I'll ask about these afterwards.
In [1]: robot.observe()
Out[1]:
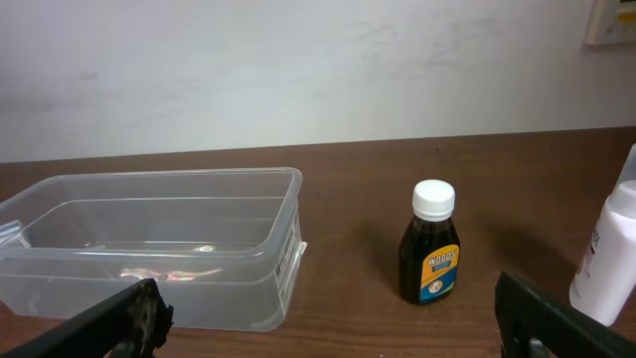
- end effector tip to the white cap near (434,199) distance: 6.7 inches
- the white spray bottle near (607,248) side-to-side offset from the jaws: Right 8.0 inches
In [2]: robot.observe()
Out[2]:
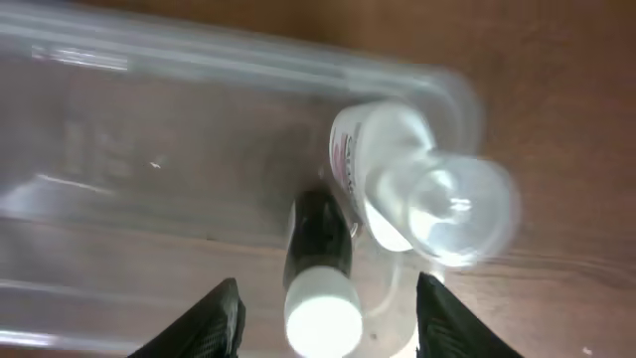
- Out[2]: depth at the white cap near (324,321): 4.8 inches
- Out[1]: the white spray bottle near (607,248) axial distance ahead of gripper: 4.4 inches
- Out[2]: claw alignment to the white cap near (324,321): Right 0.1 inches and down 1.1 inches
